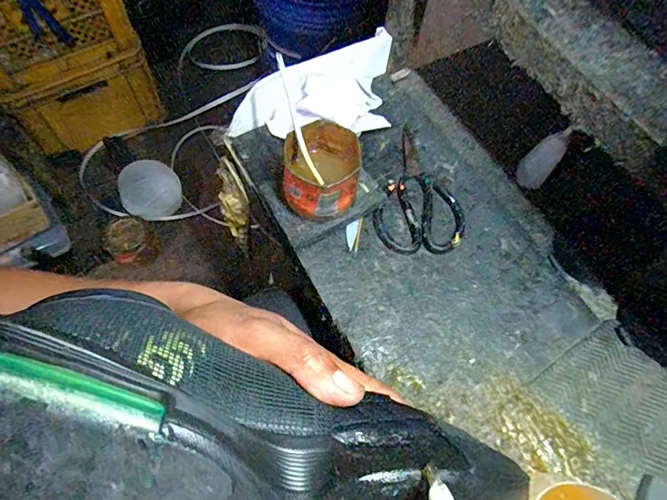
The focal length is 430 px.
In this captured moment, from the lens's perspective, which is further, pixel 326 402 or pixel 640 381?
pixel 640 381

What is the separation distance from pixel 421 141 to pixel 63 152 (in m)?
1.025

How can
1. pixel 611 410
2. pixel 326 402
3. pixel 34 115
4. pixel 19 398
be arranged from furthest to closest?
1. pixel 34 115
2. pixel 611 410
3. pixel 326 402
4. pixel 19 398

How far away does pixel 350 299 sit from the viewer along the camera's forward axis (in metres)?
0.458

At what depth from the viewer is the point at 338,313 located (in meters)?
0.451

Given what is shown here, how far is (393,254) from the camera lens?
48.5 centimetres

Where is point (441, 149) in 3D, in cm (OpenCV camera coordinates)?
(13.9, -13.0, 55.0)

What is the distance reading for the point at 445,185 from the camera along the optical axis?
526 mm

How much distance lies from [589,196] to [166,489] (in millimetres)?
497

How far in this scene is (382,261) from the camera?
481mm

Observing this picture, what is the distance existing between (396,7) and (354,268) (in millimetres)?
317

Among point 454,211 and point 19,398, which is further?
point 454,211

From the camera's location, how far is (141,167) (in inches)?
43.97

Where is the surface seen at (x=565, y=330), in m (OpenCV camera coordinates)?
(0.248, 0.086, 0.458)

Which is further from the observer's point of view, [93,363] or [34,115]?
[34,115]

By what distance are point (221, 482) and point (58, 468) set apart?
0.053 meters

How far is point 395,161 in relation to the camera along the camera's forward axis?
530 mm

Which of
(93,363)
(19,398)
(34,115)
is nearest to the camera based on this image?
(19,398)

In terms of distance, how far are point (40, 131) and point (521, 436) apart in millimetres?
1226

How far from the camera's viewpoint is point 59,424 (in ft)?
0.445

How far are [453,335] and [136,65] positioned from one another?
1005 mm

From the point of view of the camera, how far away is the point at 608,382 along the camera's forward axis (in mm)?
430

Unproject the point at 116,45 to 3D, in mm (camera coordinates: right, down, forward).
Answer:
(-498, -468, 981)
